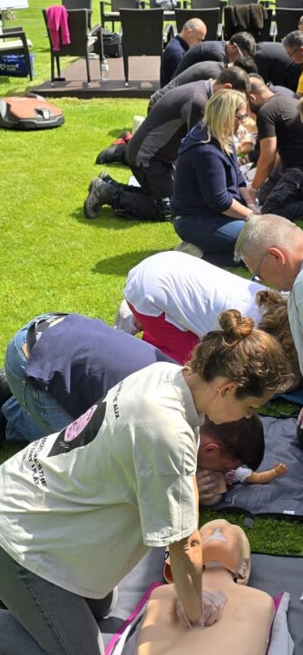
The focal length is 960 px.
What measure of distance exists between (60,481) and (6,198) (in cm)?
631

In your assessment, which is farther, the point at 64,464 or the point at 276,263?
the point at 276,263

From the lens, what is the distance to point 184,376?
2763 mm

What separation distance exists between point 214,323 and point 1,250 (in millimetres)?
3307

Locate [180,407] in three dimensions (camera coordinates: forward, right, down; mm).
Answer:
(2691, 81, 217)

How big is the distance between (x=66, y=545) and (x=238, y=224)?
379 cm

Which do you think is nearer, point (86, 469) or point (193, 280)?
point (86, 469)

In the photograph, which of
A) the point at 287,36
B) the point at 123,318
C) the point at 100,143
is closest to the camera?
the point at 123,318

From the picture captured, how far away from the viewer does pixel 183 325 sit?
4.65 metres

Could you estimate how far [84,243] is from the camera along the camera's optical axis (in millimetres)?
7619

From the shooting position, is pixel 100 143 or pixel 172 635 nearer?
pixel 172 635

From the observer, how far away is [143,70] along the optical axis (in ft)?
49.7

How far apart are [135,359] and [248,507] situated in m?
1.04

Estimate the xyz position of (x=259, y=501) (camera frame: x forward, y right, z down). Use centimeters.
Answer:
(426, 47, 75)

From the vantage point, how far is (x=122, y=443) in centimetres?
270

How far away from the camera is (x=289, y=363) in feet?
9.71

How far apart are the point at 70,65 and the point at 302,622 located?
13861mm

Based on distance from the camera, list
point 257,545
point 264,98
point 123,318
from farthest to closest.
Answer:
point 264,98 → point 123,318 → point 257,545

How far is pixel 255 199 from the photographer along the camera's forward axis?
25.4 ft

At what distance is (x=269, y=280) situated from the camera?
4.21m

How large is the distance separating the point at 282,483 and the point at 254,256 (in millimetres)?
1024

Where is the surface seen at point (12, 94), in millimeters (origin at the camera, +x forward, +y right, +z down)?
(13556, -1976, -3309)

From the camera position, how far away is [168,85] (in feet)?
29.4
